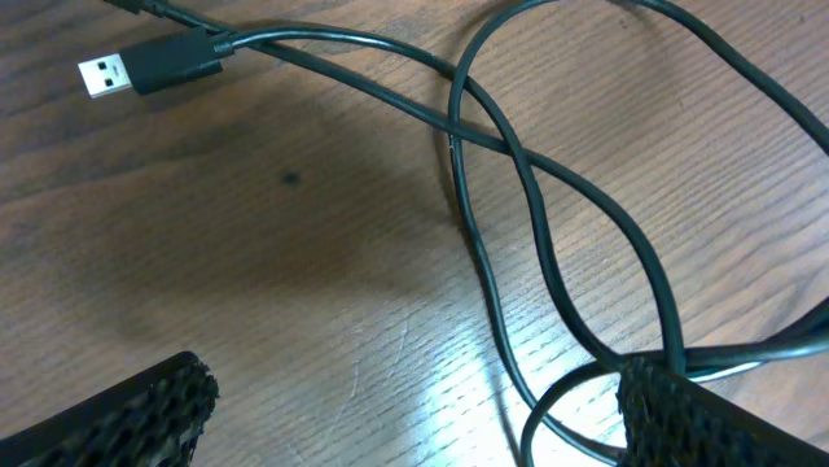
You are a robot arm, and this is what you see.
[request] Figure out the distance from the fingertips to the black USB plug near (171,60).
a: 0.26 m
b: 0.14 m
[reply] b
